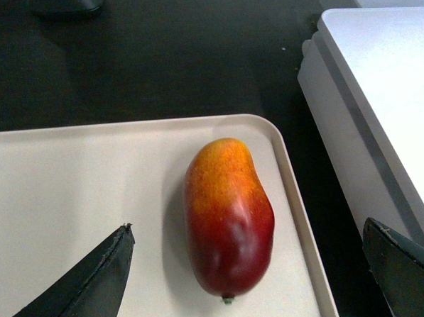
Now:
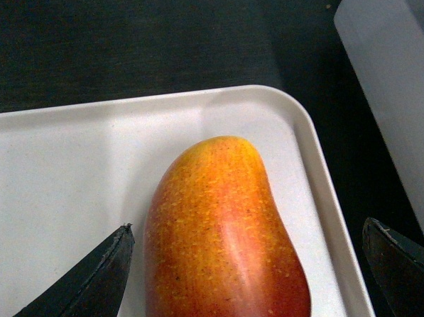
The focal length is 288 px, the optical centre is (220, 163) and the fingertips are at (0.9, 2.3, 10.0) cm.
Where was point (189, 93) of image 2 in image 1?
[205, 117]
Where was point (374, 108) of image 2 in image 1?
[319, 129]
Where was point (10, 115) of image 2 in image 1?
[90, 127]
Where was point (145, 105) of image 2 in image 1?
[178, 123]
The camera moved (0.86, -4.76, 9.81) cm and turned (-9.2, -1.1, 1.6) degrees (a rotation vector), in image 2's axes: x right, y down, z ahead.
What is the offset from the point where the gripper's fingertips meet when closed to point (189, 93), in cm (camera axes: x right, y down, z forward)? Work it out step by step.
In image 1: (205, 117)
Lens distortion: small
Corrected for the turn = (205, 117) rotated by (9.2, 1.1, -1.6) degrees = (208, 68)
Shift in y = 68 - 93 = -25 px
Pixels from centre = 68 - 163 = -95 px
Depth = (focal length * move down - pixels from centre * move ahead) / shift = (288 * (-4.76) - (-95) * 9.81) / (-25) = (-1370.88 - (-931.95)) / (-25) = -438.93 / (-25) = 17.6 cm
Right of the camera = (x - centre x) * depth / focal length = (189 - 220) * 17.6 / 288 = -1.9 cm
Down from the camera = (y - centre y) * depth / focal length = (93 - 163) * 17.6 / 288 = -4.3 cm
From the fingertips = (right, down, depth) - fingertips = (-1.9, -4.3, 17.6) - (0.9, 2.3, 10.0) = (-2.8, -6.6, 7.6) cm
Between the fingers? no
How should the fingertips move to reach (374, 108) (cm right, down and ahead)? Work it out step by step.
In image 1: (319, 129)
Lens distortion: small
Corrected for the turn = (319, 129) rotated by (9.2, 1.1, -1.6) degrees = (327, 77)
Shift in x = 327 - 374 = -47 px
Pixels from centre = 327 - 220 = 107 px
Depth = (focal length * move right - pixels from centre * move ahead) / shift = (288 * 0.86 - 107 * 9.81) / (-47) = (247.68 - 1049.67) / (-47) = -801.99 / (-47) = 17.1 cm
Right of the camera = (x - centre x) * depth / focal length = (374 - 220) * 17.1 / 288 = 9.1 cm
Down from the camera = (y - centre y) * depth / focal length = (108 - 163) * 17.1 / 288 = -3.3 cm
From the fingertips = (right, down, depth) - fingertips = (9.1, -3.3, 17.1) - (0.9, 2.3, 10.0) = (8.2, -5.6, 7.1) cm
Between the fingers? no
